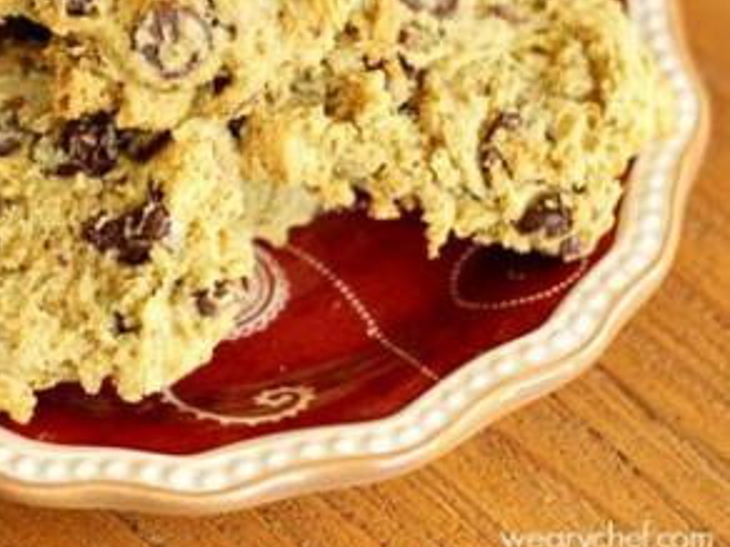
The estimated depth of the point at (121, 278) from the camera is 49.6 centimeters.
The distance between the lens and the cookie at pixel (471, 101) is 51.3 centimeters.
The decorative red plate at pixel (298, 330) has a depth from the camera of 53.3 centimeters.
